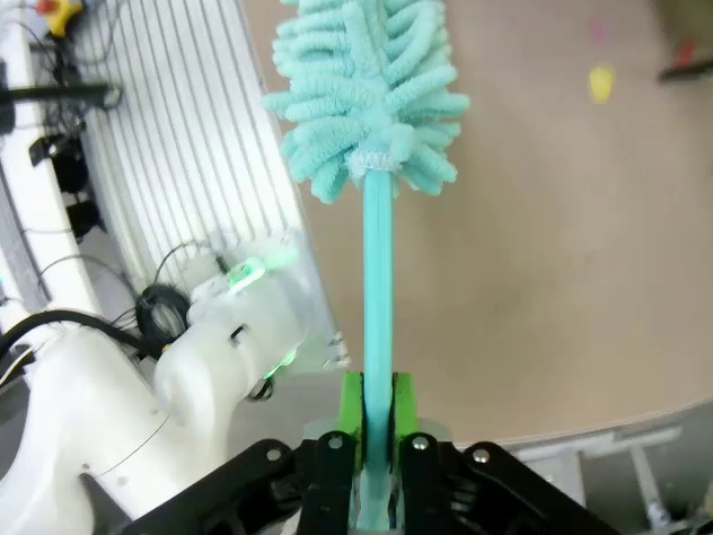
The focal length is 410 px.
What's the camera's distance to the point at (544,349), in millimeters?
399 millimeters
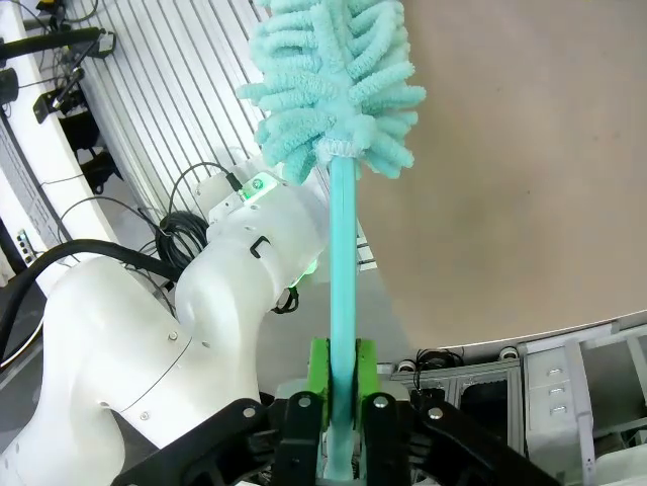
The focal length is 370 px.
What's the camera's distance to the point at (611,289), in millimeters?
309 millimeters
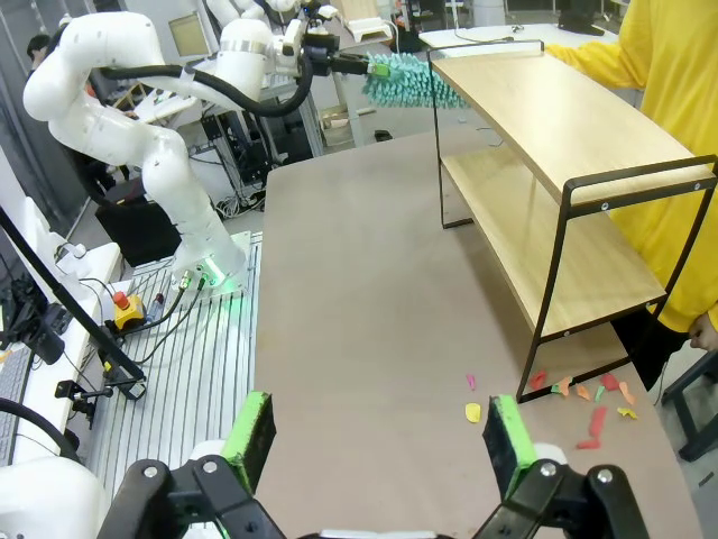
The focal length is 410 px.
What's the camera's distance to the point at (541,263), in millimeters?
447 millimeters
